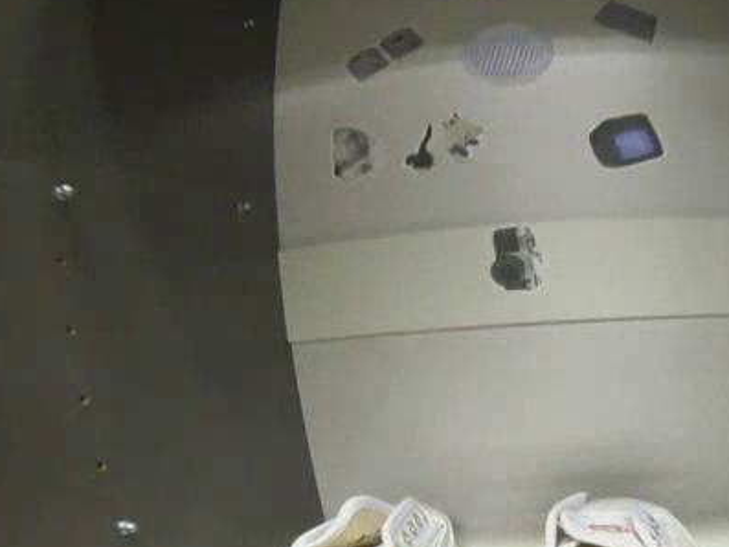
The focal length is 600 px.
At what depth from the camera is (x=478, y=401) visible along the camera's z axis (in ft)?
1.222

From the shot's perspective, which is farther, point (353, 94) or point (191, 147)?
point (353, 94)

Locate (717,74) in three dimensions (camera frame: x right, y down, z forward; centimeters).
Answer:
(21.5, -17.2, 33.9)

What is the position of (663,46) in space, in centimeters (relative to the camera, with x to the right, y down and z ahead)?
(18.2, -19.3, 35.2)

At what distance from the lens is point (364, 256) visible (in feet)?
1.298

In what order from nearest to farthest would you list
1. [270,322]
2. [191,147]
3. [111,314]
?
[111,314], [191,147], [270,322]

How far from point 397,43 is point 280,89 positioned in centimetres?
8.8

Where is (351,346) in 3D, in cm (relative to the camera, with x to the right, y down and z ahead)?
(-0.9, 5.4, 39.7)

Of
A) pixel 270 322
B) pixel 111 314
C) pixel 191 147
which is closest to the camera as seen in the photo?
pixel 111 314

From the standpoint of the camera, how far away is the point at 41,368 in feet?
0.668

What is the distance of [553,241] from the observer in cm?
36.1

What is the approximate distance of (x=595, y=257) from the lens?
0.352 metres

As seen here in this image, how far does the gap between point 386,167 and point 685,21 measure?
239 mm

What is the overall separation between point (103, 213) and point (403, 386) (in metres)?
0.231

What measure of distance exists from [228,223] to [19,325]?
172mm

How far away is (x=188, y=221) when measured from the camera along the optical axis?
0.316 metres

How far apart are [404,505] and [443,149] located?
0.253 m

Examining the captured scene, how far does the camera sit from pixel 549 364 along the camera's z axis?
35.9 centimetres

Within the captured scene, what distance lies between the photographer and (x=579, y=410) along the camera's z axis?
353mm

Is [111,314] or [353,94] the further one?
[353,94]

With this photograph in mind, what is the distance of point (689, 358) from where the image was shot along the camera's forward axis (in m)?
0.333

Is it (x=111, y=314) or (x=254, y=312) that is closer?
(x=111, y=314)

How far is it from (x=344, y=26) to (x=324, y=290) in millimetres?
227
